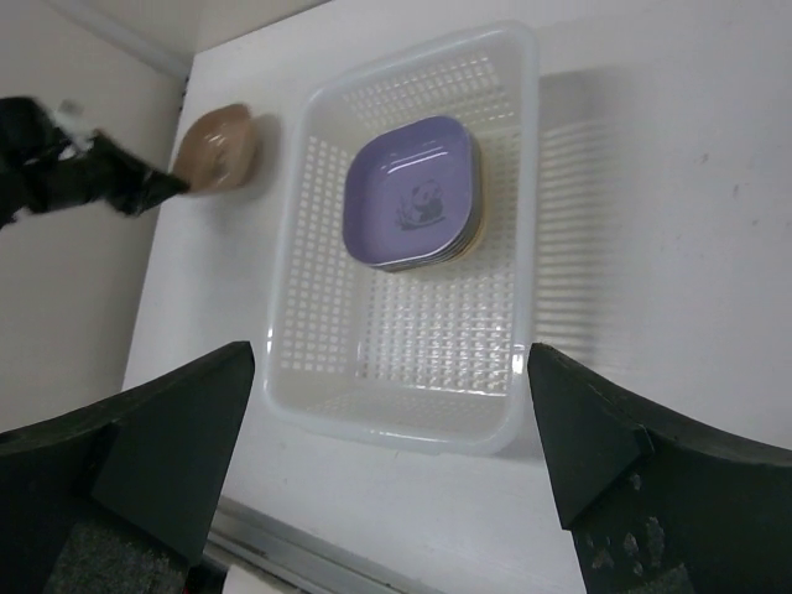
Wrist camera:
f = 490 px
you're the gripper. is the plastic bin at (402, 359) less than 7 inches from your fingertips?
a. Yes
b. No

b

